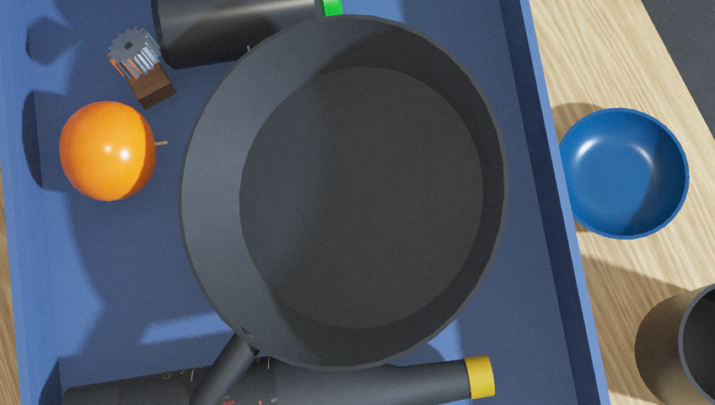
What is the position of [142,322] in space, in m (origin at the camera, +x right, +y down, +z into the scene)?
(-0.166, 0.093, 0.745)

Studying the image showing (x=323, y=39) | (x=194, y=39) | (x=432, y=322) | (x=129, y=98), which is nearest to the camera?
(x=432, y=322)

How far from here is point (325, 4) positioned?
0.728 meters

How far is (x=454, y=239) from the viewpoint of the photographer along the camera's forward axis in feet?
2.146

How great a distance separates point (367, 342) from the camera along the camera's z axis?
0.651 metres

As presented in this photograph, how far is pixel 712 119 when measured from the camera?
58.09 inches

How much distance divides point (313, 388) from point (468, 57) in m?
0.300

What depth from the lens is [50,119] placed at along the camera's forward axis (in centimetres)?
77.8

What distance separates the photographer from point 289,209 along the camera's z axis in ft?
2.302

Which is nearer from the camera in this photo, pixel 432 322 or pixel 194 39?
pixel 432 322

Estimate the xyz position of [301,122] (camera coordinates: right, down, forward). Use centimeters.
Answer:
(-4.1, -5.8, 70.5)

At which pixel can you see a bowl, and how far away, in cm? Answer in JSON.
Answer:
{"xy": [624, 173], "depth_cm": 76.5}

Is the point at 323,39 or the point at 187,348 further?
the point at 187,348

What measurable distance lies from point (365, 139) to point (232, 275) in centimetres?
13.6

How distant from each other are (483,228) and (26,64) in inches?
15.59

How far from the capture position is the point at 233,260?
70.1cm

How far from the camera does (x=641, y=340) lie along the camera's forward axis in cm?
72.7

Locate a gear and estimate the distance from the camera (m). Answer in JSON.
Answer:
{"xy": [134, 52], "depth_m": 0.711}

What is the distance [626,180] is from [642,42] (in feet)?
0.388
